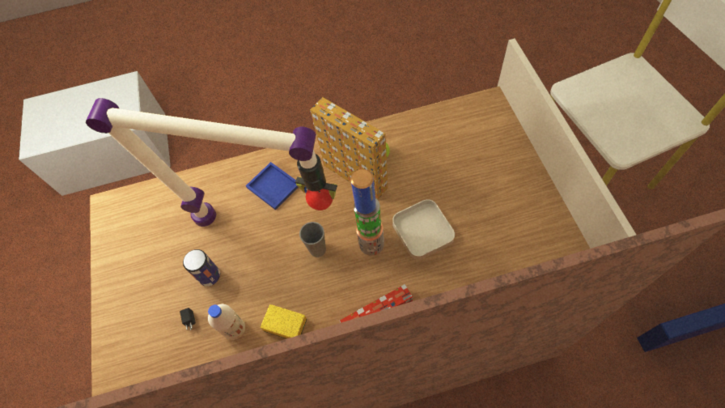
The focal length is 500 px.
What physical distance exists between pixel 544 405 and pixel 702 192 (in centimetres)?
121.2

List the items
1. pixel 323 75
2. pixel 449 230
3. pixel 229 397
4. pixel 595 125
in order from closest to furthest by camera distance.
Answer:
1. pixel 229 397
2. pixel 449 230
3. pixel 595 125
4. pixel 323 75

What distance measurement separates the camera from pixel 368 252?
1.423 metres

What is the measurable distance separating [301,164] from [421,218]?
45.8 cm

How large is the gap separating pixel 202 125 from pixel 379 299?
2.080ft

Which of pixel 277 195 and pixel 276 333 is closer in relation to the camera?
pixel 276 333

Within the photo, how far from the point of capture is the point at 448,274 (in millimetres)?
1403

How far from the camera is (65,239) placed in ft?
7.580

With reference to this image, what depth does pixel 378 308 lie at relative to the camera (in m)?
1.329

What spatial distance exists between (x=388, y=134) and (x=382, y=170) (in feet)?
0.849

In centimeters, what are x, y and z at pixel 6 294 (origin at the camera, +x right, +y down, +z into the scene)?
(-156.8, 39.8, 219.6)

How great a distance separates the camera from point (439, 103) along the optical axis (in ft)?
5.578

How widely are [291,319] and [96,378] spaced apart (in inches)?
21.36

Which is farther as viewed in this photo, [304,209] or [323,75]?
[323,75]

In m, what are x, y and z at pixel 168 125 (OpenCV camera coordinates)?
(-0.433, -0.176, 1.114)

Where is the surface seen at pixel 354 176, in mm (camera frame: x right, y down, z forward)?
(-20, -62, 1147)

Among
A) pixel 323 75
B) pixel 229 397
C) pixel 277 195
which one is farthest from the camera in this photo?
pixel 323 75

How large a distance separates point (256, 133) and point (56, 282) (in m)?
1.638

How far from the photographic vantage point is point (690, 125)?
6.014 feet

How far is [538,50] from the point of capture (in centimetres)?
267.5

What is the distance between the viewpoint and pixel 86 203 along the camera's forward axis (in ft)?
7.867

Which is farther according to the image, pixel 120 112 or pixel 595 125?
pixel 595 125

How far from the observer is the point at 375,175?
140.9 cm
